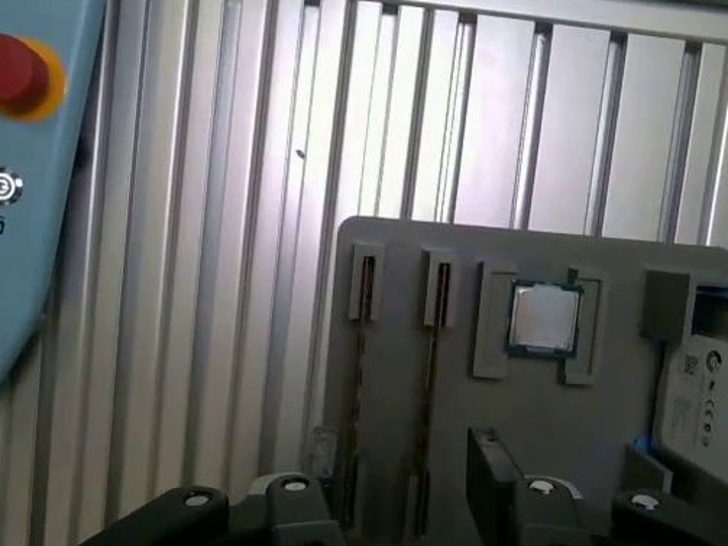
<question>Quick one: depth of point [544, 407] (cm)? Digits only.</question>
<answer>30</answer>
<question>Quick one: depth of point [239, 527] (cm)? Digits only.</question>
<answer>10</answer>
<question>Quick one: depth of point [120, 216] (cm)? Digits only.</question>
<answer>30</answer>
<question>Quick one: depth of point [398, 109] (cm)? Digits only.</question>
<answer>29</answer>
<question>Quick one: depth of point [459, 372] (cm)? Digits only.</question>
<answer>29</answer>
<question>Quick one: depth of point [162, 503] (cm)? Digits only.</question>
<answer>10</answer>
